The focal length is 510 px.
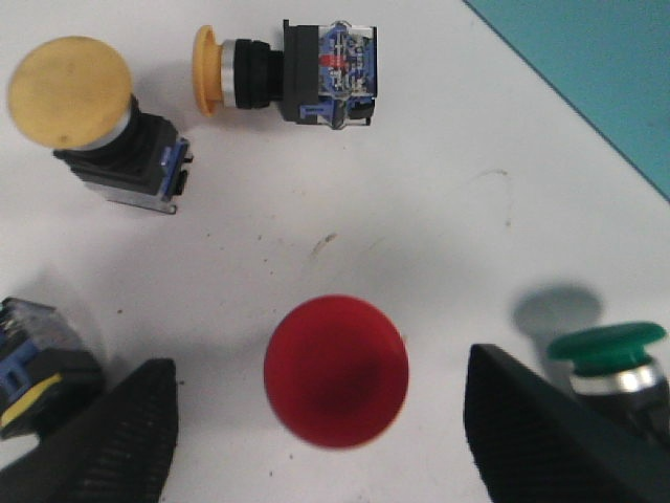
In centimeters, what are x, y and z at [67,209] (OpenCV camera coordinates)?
(-11.7, -0.9, 22.6)

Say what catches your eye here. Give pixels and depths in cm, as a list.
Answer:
- upright red button [335,381]: 13.4 cm
- green button [612,352]: 17.1 cm

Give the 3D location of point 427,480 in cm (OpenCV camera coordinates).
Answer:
(3.5, 9.5, 19.6)

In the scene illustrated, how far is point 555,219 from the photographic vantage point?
8.72 inches

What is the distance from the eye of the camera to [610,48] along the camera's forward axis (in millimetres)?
241

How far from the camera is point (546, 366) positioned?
0.673ft

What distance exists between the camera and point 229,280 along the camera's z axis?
217 millimetres

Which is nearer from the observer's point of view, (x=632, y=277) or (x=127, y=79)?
(x=127, y=79)

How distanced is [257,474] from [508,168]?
0.536ft

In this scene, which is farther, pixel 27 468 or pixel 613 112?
pixel 613 112

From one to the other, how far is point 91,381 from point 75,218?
7.4 centimetres

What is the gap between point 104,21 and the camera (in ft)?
0.821

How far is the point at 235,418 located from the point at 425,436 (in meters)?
0.075

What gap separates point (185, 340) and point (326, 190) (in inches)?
3.39

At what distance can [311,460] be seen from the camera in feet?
0.650

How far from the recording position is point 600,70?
23.8 centimetres

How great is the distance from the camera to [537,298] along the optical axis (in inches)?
8.37

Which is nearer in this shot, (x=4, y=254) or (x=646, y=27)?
(x=4, y=254)
